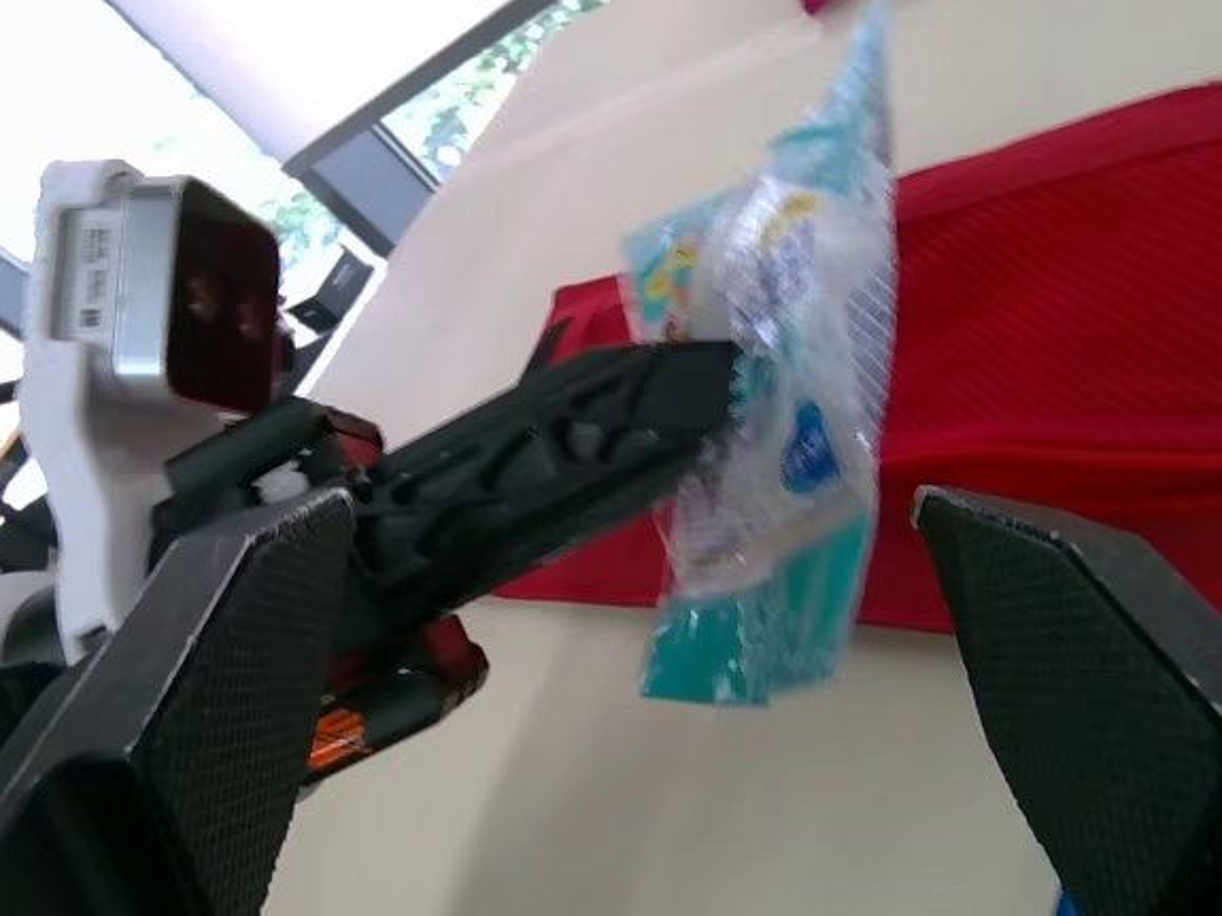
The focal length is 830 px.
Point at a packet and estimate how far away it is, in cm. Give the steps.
Position in the image: (793, 277)
Endpoints: (748, 705), (815, 112)
Size in the image = √((815 − 748)² + (705 − 112)²) = 597 px
Real size ≈ 10.0 cm
Distance = focal length × real size / size in the image = 830 × 10.0 / 597 = 13.9 cm
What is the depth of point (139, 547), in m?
0.150
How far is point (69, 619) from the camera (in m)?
0.143
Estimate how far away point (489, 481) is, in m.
0.145
